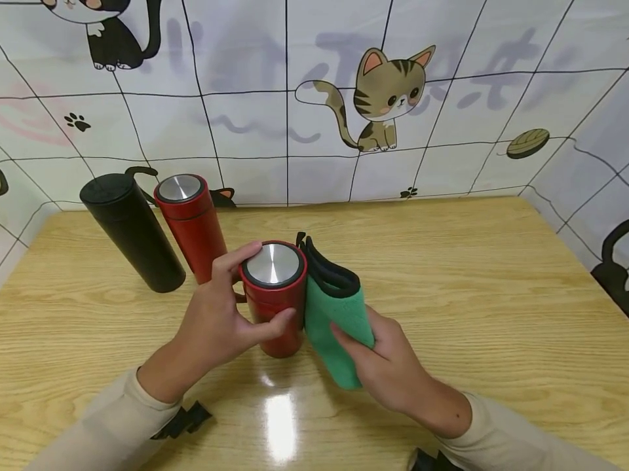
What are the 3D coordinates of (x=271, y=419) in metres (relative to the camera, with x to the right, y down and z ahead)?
(-0.254, 1.204, 1.802)

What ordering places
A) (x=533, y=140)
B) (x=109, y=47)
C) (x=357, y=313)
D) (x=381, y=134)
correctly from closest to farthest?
(x=357, y=313)
(x=109, y=47)
(x=381, y=134)
(x=533, y=140)

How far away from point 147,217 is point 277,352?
0.269 meters

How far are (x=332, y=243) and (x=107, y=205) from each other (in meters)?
0.374

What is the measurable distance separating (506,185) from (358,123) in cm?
36.8

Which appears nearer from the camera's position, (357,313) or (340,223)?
(357,313)

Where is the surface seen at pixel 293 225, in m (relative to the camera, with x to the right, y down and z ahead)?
(-0.043, -0.023, 0.614)

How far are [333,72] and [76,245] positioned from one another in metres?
0.558

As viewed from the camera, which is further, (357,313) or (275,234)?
(275,234)

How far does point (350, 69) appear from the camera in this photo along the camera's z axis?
16.64 inches

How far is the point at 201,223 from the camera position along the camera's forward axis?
38.5 centimetres

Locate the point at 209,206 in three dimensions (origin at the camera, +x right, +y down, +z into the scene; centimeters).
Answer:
(-13.0, -4.0, 37.4)

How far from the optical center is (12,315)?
0.439 meters

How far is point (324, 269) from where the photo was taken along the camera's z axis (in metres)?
0.307

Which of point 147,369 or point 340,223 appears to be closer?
point 147,369

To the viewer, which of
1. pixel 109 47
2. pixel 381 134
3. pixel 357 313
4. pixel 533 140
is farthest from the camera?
pixel 533 140

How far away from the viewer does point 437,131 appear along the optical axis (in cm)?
53.5

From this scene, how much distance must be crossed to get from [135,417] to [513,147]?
27.30 inches

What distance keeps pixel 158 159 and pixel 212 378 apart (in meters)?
0.388

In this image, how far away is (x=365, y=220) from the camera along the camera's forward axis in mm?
633

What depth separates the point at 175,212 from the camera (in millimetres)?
353

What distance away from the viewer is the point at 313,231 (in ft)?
1.990

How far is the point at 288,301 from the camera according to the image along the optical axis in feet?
1.018
